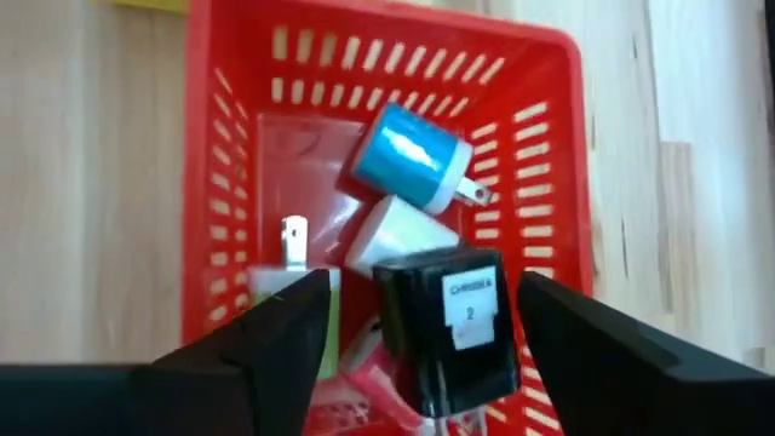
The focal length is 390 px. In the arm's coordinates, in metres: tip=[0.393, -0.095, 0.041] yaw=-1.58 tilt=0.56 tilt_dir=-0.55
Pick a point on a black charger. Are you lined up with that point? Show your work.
Black charger: pixel (447, 327)
Spot straight below the gripper: (426, 286)
Error right in the picture ~ 0.000 m
Error up in the picture ~ -0.009 m
Picture right, in the arm's axes = (cos(yaw), sin(yaw)) = (cos(-1.58), sin(-1.58)) = (-0.009, -1.000)
Picture up, in the arm's axes = (-sin(yaw), cos(yaw)) = (1.000, -0.009)
Move = error right * picture right + error up * picture up = 0.000 * (-0.009, -1.000) + (-0.009) * (1.000, -0.009) = (-0.009, 0.000) m
Goal = tip + move = (0.393, -0.095) + (-0.009, 0.000) = (0.384, -0.095) m
Length of the move = sqrt((-0.009)**2 + 0.000**2) = 0.009 m
Lined up (within 0.02 m)? 0.009 < 0.02, so yes
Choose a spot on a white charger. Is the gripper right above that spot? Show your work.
White charger: pixel (388, 230)
Spot straight below the gripper: (426, 286)
Error right in the picture ~ -0.004 m
Error up in the picture ~ 0.017 m
Picture right, in the arm's axes = (cos(yaw), sin(yaw)) = (cos(-1.58), sin(-1.58)) = (-0.009, -1.000)
Picture up, in the arm's axes = (-sin(yaw), cos(yaw)) = (1.000, -0.009)
Move = error right * picture right + error up * picture up = -0.004 * (-0.009, -1.000) + 0.017 * (1.000, -0.009) = (0.017, 0.004) m
Goal = tip + move = (0.393, -0.095) + (0.017, 0.004) = (0.410, -0.091) m
Length of the move = sqrt(0.017**2 + 0.004**2) = 0.017 m
Lined up (within 0.02 m)? 0.017 < 0.02, so yes
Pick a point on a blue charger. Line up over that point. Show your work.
Blue charger: pixel (409, 153)
Spot straight below the gripper: (426, 286)
Error right in the picture ~ 0.003 m
Error up in the picture ~ 0.043 m
Picture right, in the arm's axes = (cos(yaw), sin(yaw)) = (cos(-1.58), sin(-1.58)) = (-0.009, -1.000)
Picture up, in the arm's axes = (-sin(yaw), cos(yaw)) = (1.000, -0.009)
Move = error right * picture right + error up * picture up = 0.003 * (-0.009, -1.000) + 0.043 * (1.000, -0.009) = (0.043, -0.003) m
Goal = tip + move = (0.393, -0.095) + (0.043, -0.003) = (0.436, -0.098) m
Length of the move = sqrt(0.043**2 + (-0.003)**2) = 0.043 m
Lined up before the move (within 0.02 m)? 0.043 >= 0.02, so no
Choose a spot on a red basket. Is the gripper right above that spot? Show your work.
Red basket: pixel (575, 182)
Spot straight below the gripper: (426, 286)
Error right in the picture ~ 0.050 m
Error up in the picture ~ 0.031 m
Picture right, in the arm's axes = (cos(yaw), sin(yaw)) = (cos(-1.58), sin(-1.58)) = (-0.009, -1.000)
Picture up, in the arm's axes = (-sin(yaw), cos(yaw)) = (1.000, -0.009)
Move = error right * picture right + error up * picture up = 0.050 * (-0.009, -1.000) + 0.031 * (1.000, -0.009) = (0.031, -0.050) m
Goal = tip + move = (0.393, -0.095) + (0.031, -0.050) = (0.424, -0.145) m
Length of the move = sqrt(0.031**2 + (-0.050)**2) = 0.059 m
Lined up (within 0.02 m)? 0.059 >= 0.02, so no
